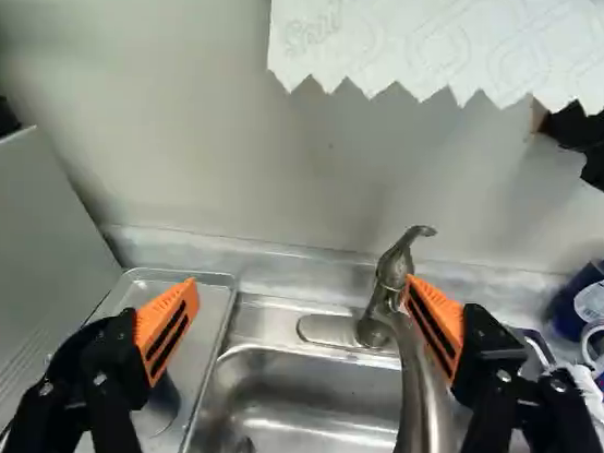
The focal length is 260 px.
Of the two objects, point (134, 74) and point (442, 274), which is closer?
point (134, 74)

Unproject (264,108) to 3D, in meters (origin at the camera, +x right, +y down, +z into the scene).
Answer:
(-0.050, -0.157, 0.346)

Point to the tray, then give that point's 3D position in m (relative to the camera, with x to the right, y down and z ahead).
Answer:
[221,323], at (-0.140, 0.170, 0.457)

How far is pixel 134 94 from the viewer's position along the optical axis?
0.353 m

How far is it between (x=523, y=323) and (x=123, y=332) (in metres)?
0.646

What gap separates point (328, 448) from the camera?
50.1 centimetres

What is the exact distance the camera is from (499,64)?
126mm

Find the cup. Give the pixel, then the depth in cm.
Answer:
(160,403), 31.5 cm

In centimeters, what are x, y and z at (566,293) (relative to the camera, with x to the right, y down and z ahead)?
(45.1, 11.4, 44.2)

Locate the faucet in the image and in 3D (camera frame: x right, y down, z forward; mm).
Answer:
[417, 403], at (94, 144, 214)

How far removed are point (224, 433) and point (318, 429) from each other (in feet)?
0.596

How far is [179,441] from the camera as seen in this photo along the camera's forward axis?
334mm

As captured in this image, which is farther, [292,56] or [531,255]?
[531,255]

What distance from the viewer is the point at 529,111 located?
1.028 feet

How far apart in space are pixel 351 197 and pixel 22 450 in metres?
0.397

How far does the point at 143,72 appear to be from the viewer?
0.333 metres

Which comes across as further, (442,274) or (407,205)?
(442,274)

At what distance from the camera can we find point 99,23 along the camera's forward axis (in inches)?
11.88

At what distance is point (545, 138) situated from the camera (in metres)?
0.330
